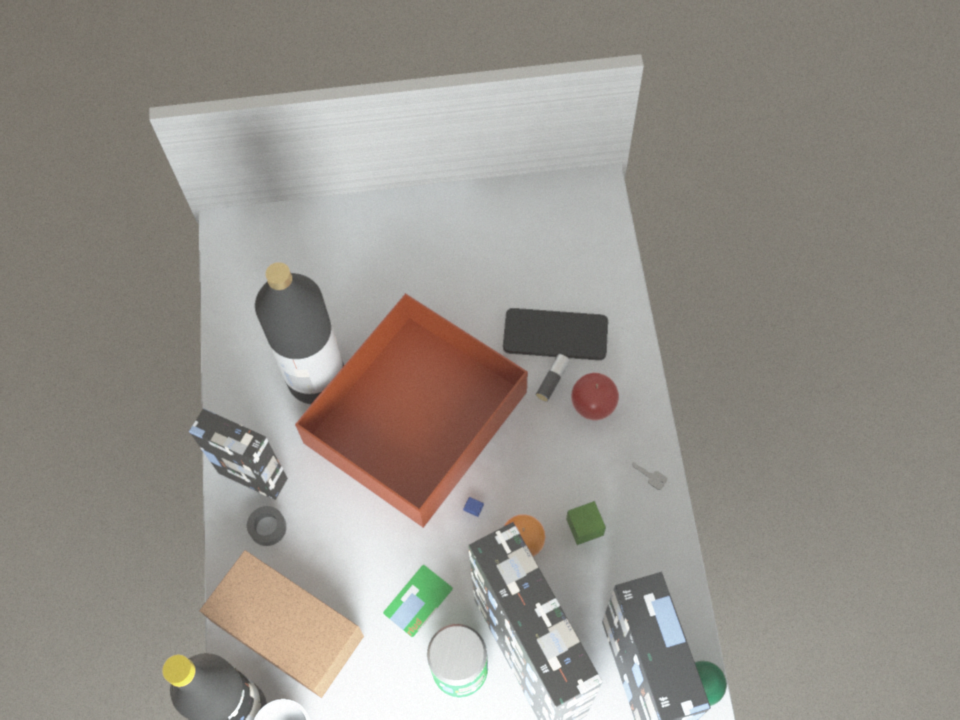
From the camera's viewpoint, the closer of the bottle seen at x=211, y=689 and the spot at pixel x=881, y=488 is the bottle seen at x=211, y=689.
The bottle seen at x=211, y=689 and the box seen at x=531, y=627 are 0.36 m apart.
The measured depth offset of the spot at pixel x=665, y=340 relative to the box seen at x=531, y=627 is 1.26 m.
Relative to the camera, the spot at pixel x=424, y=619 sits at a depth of 1.52 m.
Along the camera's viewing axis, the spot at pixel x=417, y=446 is 1.62 m out.
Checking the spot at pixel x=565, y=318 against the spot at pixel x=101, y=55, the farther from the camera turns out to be the spot at pixel x=101, y=55.
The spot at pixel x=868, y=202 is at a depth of 2.64 m.
